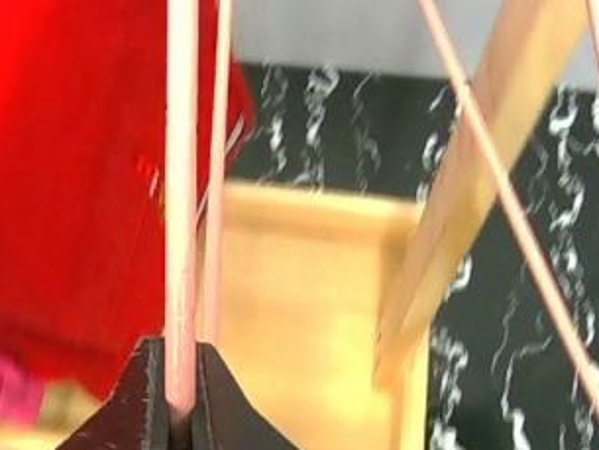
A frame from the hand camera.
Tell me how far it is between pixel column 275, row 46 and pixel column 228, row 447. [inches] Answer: 26.9 inches
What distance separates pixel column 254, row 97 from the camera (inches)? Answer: 29.0 inches
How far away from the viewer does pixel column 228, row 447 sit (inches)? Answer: 3.5 inches
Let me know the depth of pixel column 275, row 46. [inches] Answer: 29.3 inches
